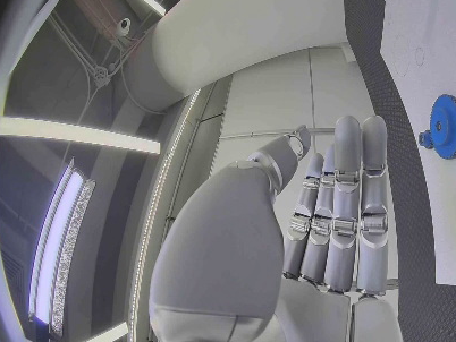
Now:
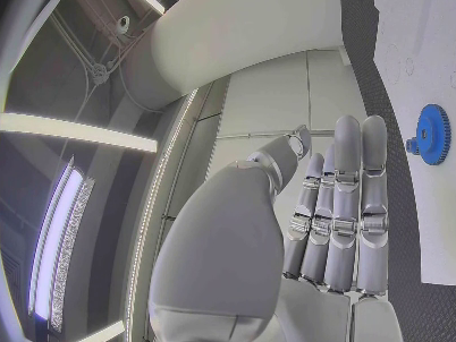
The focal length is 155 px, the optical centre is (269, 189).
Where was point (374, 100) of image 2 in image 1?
[382, 94]
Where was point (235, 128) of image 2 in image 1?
[238, 128]
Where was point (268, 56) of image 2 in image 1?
[270, 54]
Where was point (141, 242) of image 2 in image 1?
[144, 245]
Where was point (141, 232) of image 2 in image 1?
[144, 235]
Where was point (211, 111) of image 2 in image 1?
[214, 112]
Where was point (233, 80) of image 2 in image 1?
[235, 80]
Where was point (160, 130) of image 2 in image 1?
[163, 132]
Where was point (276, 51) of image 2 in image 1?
[278, 49]
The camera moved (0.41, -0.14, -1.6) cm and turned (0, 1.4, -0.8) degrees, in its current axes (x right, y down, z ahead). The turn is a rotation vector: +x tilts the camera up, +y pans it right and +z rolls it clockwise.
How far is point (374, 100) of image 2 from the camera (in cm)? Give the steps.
Match in image 1: (382, 94)
Lens distortion: too large to triangulate
Depth ≈ 31.8 cm
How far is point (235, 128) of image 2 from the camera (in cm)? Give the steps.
Match in image 1: (238, 128)
Lens distortion: too large to triangulate
Depth ≈ 138.3 cm
